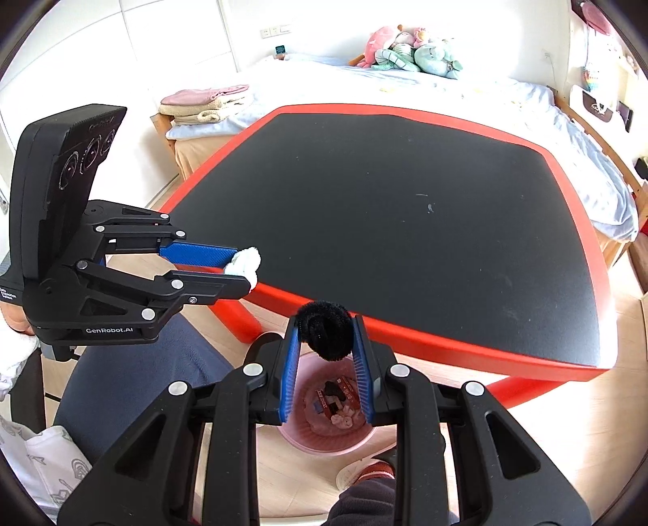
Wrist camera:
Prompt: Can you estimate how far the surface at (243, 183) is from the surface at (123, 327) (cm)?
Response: About 32.7 cm.

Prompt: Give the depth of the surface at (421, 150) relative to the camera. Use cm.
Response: About 35.9 cm.

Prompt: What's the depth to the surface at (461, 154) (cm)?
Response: About 34.5 cm.

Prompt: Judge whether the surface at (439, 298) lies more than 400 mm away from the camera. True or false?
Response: False.

